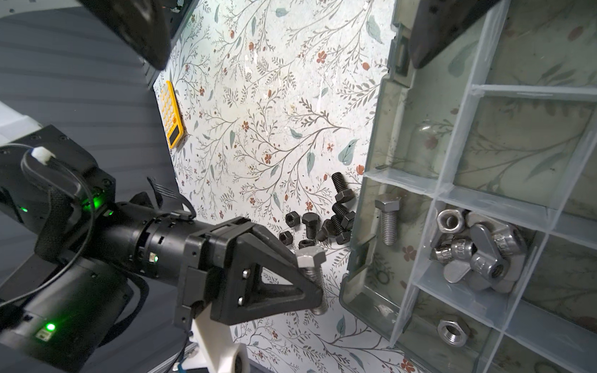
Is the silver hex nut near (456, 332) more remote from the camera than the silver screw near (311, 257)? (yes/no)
yes
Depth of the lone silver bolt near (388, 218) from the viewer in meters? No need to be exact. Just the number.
0.26
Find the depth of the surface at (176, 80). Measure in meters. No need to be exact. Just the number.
0.58
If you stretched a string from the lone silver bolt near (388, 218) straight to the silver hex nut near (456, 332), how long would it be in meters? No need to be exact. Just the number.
0.12
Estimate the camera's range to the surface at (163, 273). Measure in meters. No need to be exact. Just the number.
0.20
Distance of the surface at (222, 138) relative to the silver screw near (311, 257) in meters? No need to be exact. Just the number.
0.36
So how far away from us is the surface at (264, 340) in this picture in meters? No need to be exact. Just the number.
0.50
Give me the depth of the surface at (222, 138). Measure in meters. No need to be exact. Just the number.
0.48
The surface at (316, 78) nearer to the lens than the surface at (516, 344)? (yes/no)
no
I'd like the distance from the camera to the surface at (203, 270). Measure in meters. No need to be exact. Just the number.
0.16
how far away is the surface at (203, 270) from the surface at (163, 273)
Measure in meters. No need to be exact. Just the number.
0.06
